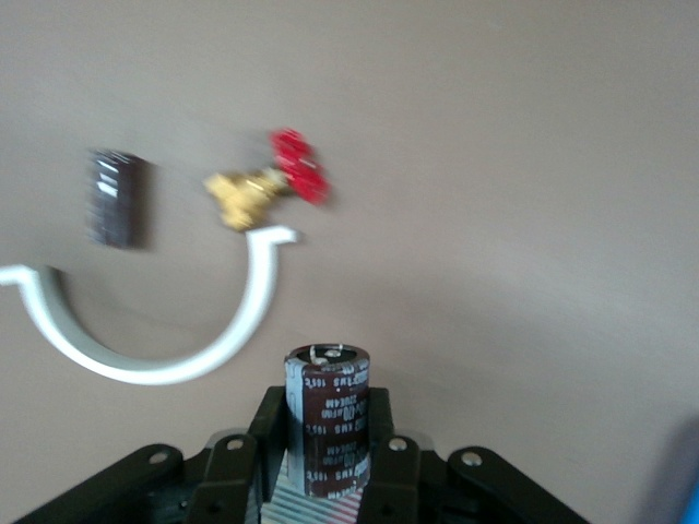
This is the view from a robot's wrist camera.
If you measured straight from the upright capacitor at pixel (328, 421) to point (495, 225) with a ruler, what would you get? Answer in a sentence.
That's roughly 22.1 cm.
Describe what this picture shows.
A black gripper holds a brown cylindrical capacitor above a plain greyish surface, where a white curved bracket, a dark cylinder and a brass fitting with a red handle are lying.
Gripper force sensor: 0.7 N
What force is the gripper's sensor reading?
0.7 N
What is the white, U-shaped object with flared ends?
It looks like a curved bracket or pipe clamp.
